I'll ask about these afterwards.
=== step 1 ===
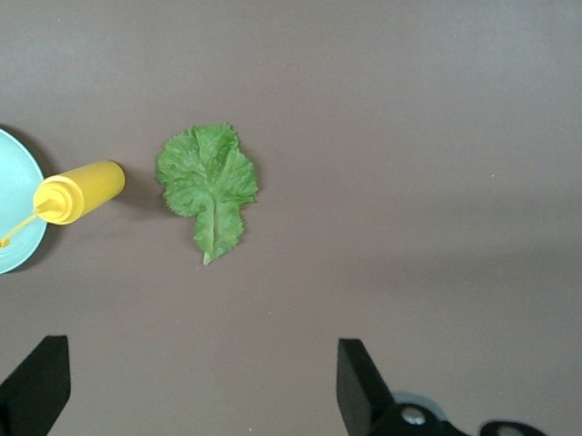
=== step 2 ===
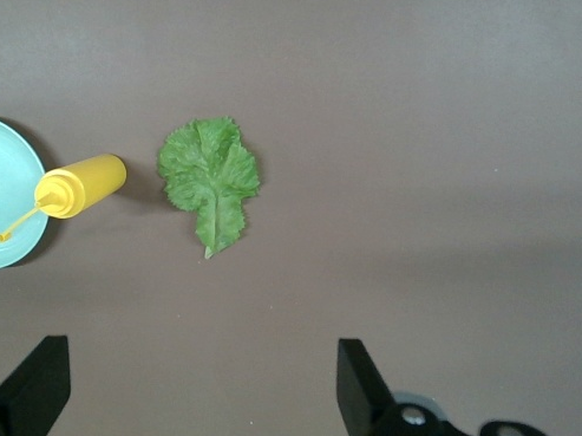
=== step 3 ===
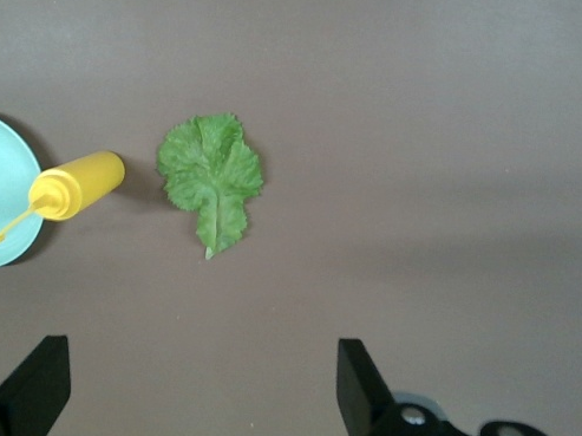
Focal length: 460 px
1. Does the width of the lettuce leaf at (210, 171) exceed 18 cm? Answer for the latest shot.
no
